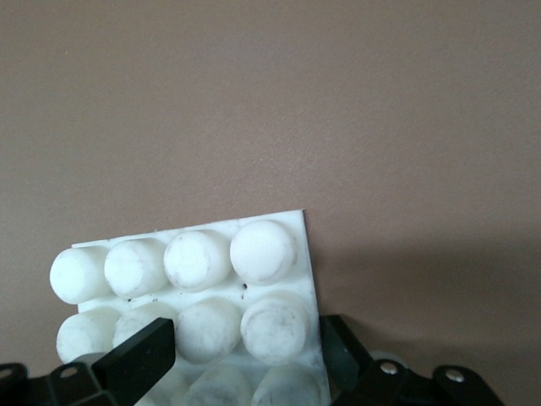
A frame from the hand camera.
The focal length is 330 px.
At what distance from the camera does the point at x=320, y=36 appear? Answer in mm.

Approximately 157 mm.

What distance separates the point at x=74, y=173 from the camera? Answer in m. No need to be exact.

I'd say 0.19 m.

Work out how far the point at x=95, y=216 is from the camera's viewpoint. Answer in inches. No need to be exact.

Maybe 7 in.

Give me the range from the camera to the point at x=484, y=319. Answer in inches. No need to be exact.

5 in, roughly.

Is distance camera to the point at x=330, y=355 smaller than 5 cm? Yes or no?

no

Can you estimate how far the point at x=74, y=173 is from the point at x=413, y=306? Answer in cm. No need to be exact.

Roughly 20 cm.

